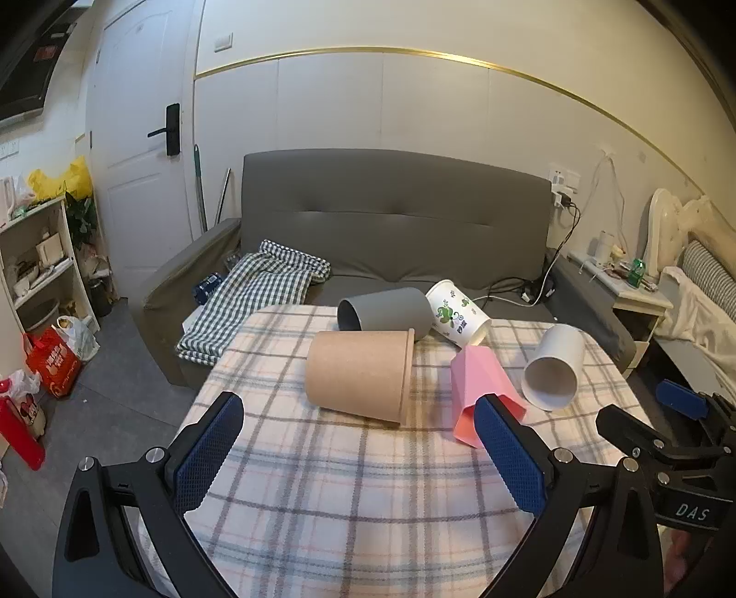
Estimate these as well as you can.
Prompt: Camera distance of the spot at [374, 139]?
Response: Depth: 869mm.

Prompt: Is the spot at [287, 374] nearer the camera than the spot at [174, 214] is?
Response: Yep

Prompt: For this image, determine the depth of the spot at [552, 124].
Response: Approximately 715mm.

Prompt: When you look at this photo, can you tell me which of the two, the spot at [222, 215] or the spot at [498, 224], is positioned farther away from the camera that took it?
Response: The spot at [222, 215] is the more distant one.

